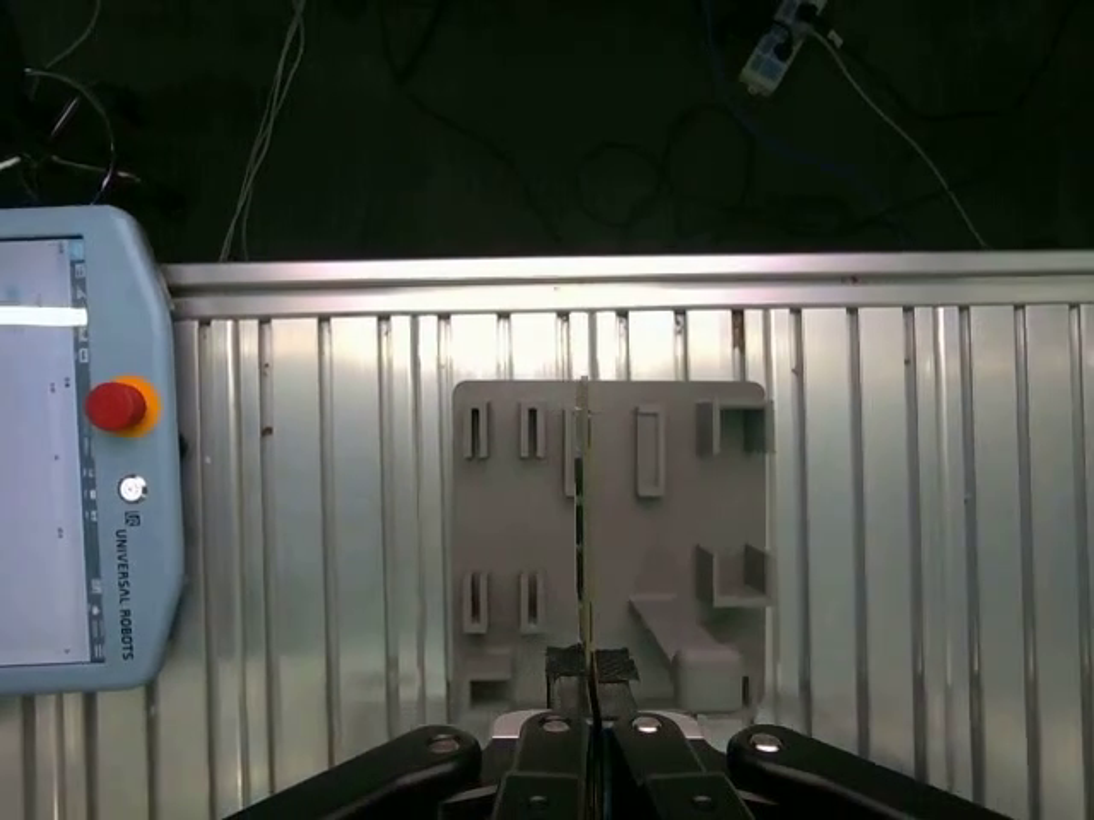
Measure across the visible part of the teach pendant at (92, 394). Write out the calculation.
Actual size ~ 29.5 cm
Opposite edges: (92, 205), (92, 691)
Size in pixels = 691 - 205 = 486 px
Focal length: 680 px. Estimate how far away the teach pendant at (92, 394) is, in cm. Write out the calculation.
Distance from the camera = focal length * actual size / size in pixels = 680 * 29.5 / 486 = 41.3 cm
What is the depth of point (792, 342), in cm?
46.6
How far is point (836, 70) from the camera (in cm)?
131.6
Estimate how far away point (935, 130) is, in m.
1.324
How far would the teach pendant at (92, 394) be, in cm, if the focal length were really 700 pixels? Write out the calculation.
Distance from the camera = focal length * actual size / size in pixels = 700 * 29.5 / 486 = 42.5 cm
